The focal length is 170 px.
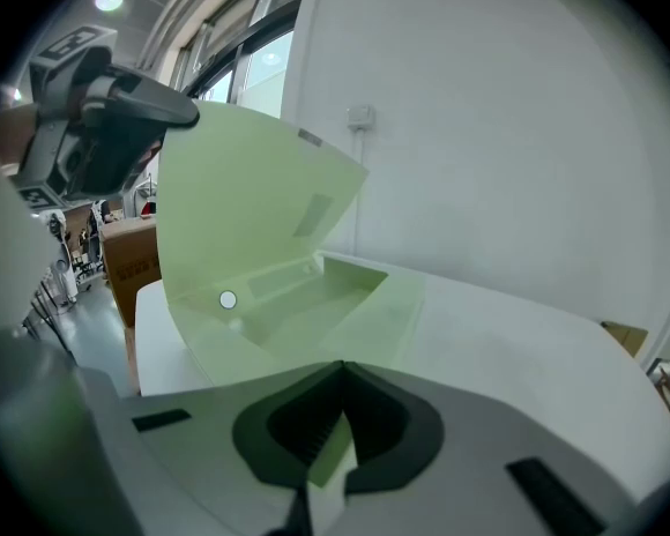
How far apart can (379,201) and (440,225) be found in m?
0.22

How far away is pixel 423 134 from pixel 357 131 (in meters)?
0.22

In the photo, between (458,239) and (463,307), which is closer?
(463,307)

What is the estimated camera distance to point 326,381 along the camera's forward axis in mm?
83

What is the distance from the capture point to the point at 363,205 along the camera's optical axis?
595 millimetres

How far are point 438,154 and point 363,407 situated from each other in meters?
0.63

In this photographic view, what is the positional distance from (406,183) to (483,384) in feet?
1.81

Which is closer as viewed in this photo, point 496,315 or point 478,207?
point 496,315

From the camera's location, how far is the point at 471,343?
0.22 metres

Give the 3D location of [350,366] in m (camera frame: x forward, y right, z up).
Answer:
(0.093, 0.009, -0.058)

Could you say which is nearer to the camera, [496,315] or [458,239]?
[496,315]

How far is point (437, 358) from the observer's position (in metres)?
0.20

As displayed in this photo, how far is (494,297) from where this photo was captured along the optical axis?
13.73 inches

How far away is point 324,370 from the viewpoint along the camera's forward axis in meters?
0.09

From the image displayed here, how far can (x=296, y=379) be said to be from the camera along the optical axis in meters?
0.08

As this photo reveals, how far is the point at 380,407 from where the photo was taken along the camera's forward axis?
6.4 cm

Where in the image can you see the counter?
(528,349)

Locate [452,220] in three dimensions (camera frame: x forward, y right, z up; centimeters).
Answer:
(46.7, 35.9, 15.2)
